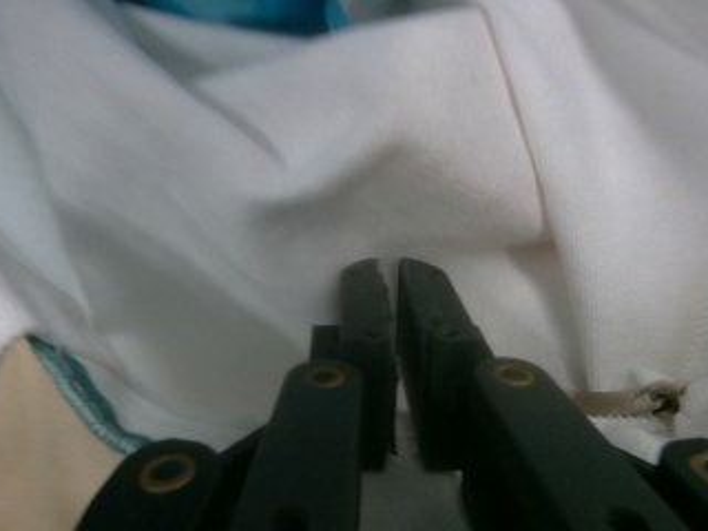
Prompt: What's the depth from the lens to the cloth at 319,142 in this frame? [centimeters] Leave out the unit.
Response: 11.5

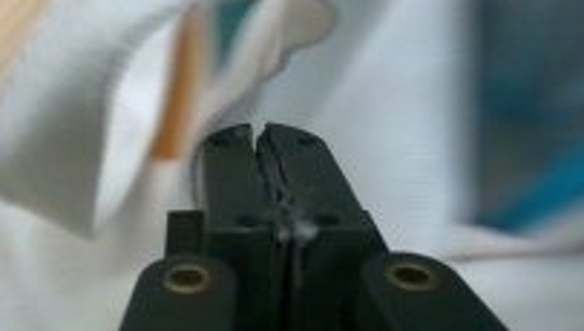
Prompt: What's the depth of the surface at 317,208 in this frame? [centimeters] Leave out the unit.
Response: 8.8

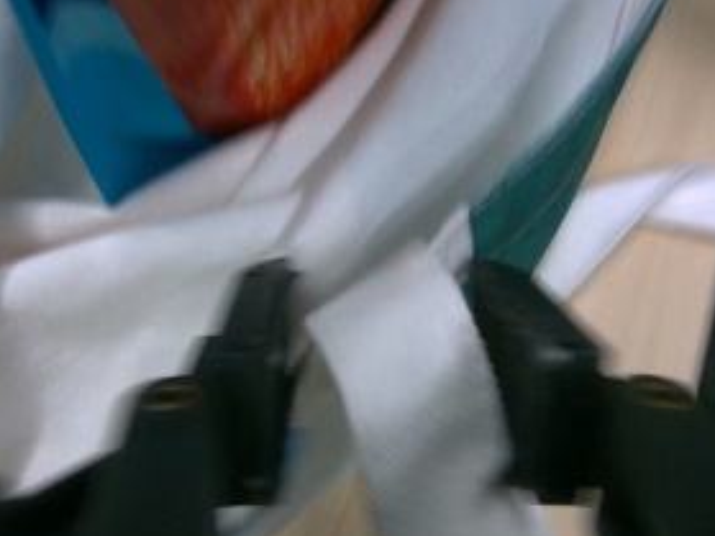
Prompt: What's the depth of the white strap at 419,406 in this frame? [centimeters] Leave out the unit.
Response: 7.9

